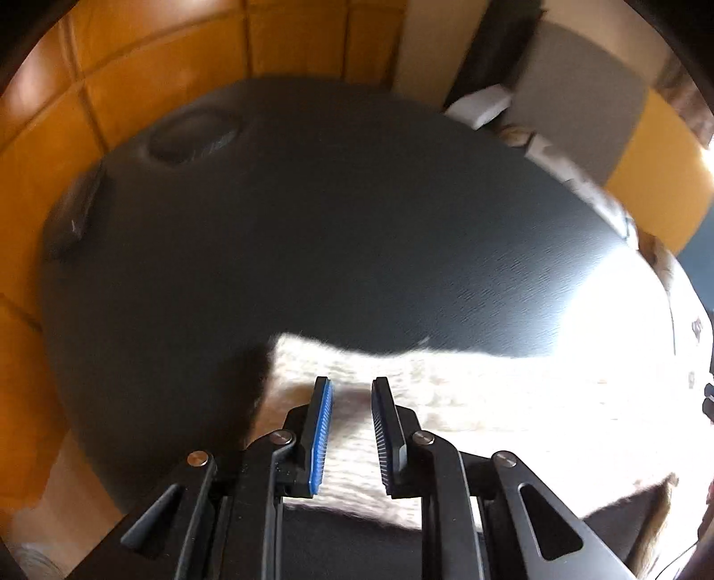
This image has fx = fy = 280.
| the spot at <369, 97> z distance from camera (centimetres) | 31.0 |
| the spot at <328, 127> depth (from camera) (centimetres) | 24.9 |
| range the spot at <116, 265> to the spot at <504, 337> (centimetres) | 28.2 |
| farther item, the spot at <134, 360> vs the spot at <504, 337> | spot at <504, 337> |
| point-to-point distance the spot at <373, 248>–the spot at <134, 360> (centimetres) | 16.7 |
